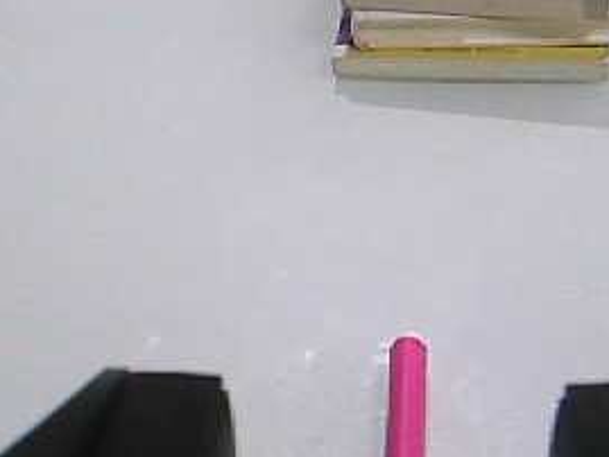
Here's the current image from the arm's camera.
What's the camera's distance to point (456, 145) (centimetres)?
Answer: Roughly 57.5 centimetres
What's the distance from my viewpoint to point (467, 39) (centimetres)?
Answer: Roughly 60.3 centimetres
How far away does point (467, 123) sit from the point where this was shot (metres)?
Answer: Roughly 0.587 metres
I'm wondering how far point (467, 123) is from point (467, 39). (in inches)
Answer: Roughly 2.0 inches
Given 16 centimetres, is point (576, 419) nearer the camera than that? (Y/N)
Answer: Y
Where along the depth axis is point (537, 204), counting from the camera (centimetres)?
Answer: Roughly 53.7 centimetres
